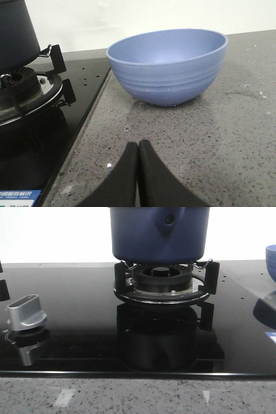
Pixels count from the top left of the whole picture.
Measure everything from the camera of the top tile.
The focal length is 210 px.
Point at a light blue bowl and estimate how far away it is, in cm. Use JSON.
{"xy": [168, 65], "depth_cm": 20.4}
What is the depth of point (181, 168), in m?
0.187
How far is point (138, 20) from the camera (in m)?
0.543
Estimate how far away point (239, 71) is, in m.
0.338
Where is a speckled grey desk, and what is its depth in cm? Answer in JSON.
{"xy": [215, 143], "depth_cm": 20.8}
